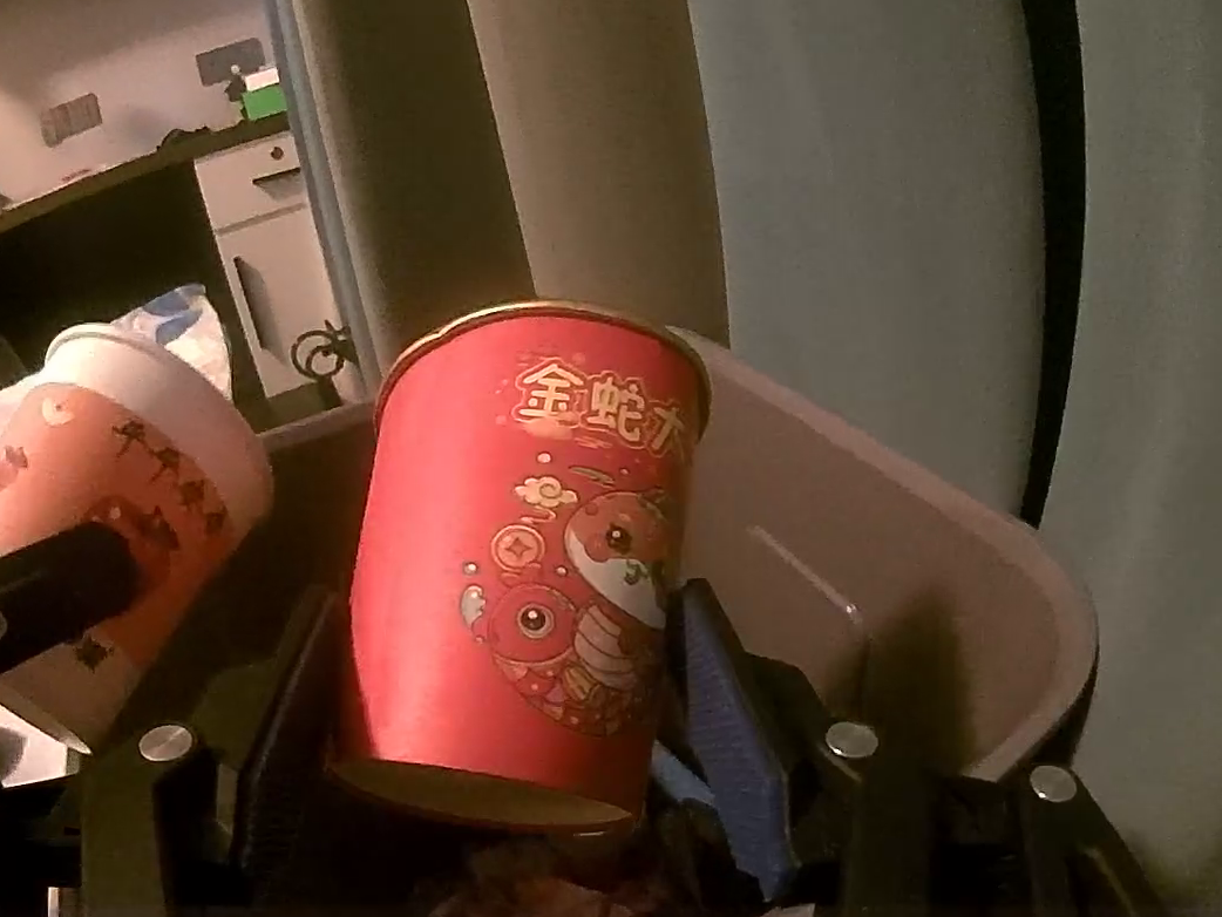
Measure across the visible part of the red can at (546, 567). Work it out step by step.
True size: about 5.4 cm
Opposite edges: (360, 538), (669, 587)
Size in pixels = sqrt((669 - 360)^2 + (587 - 538)^2) = 313 px
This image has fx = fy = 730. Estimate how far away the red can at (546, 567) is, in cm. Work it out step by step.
Distance = focal length * true size / size in pixels = 730 * 5.4 / 313 = 12.6 cm
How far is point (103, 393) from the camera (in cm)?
14.6
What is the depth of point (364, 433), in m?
0.278
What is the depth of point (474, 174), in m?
0.358
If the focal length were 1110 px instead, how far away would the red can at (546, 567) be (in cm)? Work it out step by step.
Distance = focal length * true size / size in pixels = 1110 * 5.4 / 313 = 19.2 cm
